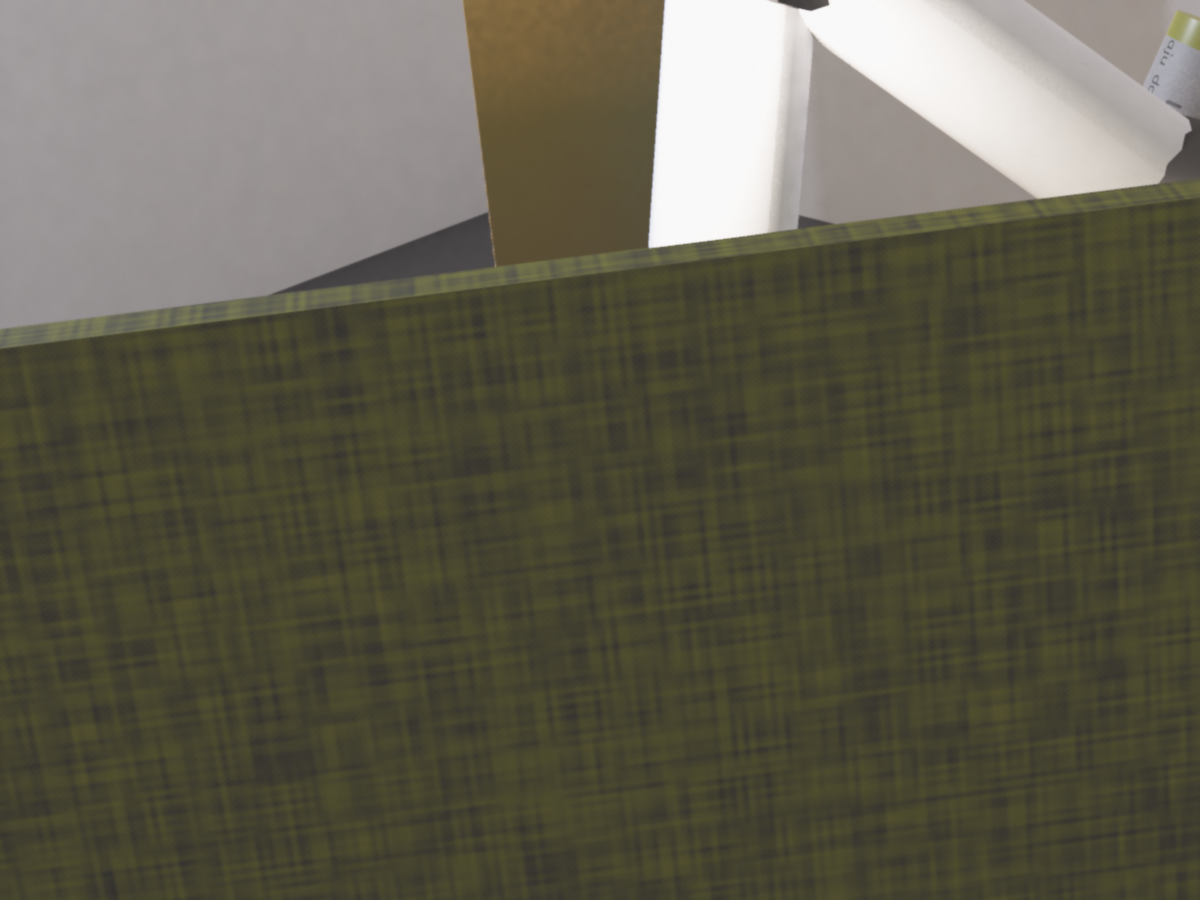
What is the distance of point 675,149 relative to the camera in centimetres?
133.2

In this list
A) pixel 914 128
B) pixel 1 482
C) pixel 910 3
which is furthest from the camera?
pixel 914 128

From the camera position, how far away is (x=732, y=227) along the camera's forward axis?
1330 millimetres

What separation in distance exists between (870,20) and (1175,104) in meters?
0.312

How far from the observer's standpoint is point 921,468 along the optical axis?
3.200 ft

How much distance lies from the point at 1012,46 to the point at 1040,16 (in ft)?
0.108

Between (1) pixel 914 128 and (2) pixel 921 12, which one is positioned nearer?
(2) pixel 921 12

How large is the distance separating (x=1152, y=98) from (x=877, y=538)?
441 millimetres

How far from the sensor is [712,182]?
1.325 meters

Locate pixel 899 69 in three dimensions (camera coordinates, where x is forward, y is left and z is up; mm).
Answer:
(1311, -148, 189)

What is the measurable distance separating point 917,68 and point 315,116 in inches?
132.73

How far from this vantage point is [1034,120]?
130.8 centimetres

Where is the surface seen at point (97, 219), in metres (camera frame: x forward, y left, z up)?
(4.347, 0.826, 0.379)

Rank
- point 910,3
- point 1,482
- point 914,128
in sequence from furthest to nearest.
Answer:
point 914,128
point 910,3
point 1,482

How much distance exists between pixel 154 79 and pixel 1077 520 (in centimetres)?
354.4

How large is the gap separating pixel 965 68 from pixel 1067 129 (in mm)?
59

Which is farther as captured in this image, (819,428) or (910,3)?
(910,3)

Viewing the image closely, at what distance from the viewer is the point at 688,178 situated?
1.330 meters

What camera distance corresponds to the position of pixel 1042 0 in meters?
4.128

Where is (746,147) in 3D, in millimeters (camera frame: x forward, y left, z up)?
(1319, -73, 151)

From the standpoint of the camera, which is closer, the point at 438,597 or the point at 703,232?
the point at 438,597

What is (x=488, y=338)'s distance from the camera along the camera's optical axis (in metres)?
0.940

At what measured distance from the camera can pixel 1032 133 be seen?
1.311 meters
